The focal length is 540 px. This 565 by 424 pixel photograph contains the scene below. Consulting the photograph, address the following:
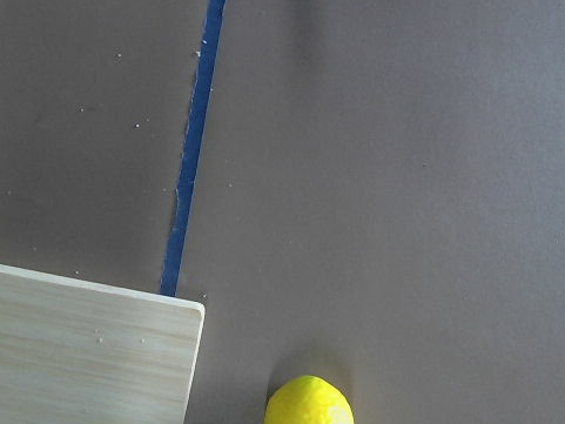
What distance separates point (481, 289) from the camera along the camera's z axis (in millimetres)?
341

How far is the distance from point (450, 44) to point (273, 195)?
0.468 ft

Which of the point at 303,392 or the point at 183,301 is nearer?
the point at 303,392

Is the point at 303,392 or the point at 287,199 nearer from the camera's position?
the point at 303,392

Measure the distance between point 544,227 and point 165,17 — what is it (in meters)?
0.266

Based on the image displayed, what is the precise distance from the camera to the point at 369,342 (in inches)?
13.37

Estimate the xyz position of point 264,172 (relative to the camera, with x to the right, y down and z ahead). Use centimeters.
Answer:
(-1.1, -2.4, 33.0)

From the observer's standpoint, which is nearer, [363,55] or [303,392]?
[303,392]

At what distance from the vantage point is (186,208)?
0.329m

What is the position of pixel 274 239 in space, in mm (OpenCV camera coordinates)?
(-5, 16, 333)

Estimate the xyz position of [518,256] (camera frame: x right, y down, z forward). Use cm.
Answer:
(14.7, 2.8, 34.1)

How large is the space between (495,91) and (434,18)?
58mm

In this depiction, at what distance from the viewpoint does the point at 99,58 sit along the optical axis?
321 millimetres

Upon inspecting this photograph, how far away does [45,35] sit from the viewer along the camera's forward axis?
319 mm

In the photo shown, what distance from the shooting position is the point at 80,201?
32.6 centimetres

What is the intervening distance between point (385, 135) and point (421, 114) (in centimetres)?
2.5

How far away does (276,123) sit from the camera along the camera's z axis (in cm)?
32.8

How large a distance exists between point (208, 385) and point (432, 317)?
0.145 m

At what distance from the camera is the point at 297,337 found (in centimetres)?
33.7

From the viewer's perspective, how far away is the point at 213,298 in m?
0.333
